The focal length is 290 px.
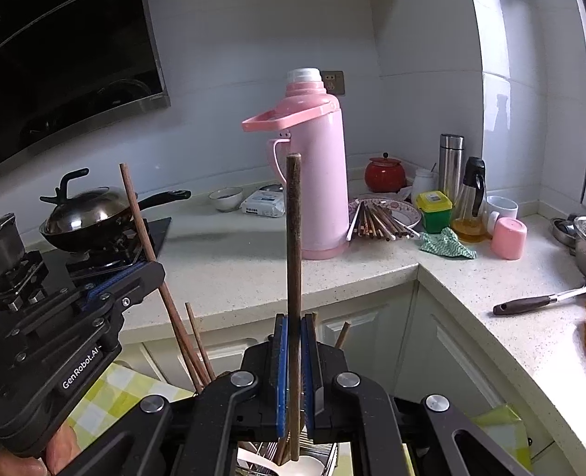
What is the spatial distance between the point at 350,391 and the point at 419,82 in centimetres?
89.7

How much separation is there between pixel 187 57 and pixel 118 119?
30.2 centimetres

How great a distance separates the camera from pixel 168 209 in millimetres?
952

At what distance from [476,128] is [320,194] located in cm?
43.4

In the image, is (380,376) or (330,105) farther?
(380,376)

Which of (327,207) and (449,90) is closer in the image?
(327,207)

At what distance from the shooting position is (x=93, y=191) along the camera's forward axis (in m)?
0.622

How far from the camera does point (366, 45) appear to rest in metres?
0.859

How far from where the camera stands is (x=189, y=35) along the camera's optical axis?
72.7cm

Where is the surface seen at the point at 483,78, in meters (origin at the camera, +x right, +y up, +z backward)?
(0.439, 0.377, -0.475)

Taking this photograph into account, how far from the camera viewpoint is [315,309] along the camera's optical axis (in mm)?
547

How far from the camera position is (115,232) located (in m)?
0.617

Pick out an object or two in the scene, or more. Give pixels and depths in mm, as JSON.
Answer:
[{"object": "darker chopstick", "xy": [293, 272], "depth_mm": 113}]

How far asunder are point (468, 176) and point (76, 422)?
94.7 centimetres

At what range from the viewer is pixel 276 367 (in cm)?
8.4

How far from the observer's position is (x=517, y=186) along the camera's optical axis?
0.634 meters

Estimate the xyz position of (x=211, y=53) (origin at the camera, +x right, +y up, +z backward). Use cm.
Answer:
(-26.5, 61.4, -77.4)

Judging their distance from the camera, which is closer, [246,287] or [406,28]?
[246,287]
